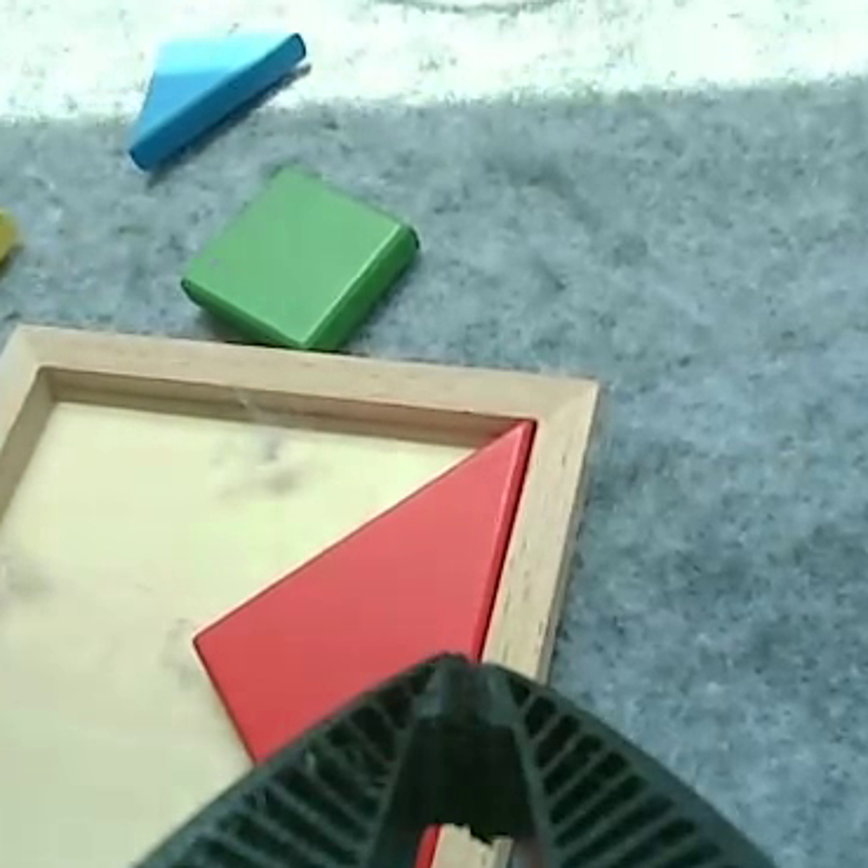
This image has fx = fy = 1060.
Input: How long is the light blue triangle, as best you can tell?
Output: 3.8 cm
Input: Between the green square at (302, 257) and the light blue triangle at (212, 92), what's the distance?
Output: 5.6 cm
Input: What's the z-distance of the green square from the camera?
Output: 21.1 cm
